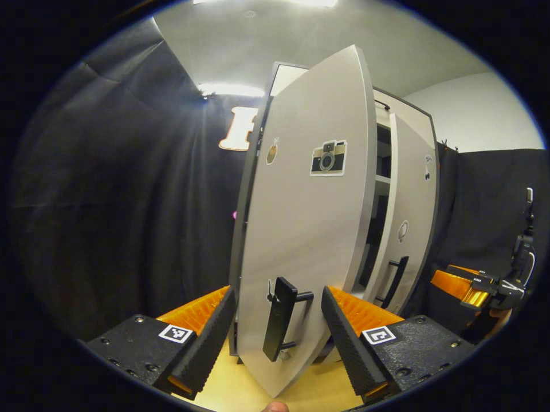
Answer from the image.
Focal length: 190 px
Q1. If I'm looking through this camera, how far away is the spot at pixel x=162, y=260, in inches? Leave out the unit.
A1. 29.7

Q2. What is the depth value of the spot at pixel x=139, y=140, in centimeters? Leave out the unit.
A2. 52.2

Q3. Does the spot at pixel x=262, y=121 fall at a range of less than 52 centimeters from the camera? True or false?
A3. True

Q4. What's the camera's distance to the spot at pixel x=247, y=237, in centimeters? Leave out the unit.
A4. 33.3

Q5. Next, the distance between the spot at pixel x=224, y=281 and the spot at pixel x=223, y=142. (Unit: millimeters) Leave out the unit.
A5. 905

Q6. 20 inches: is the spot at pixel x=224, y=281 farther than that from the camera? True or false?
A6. True

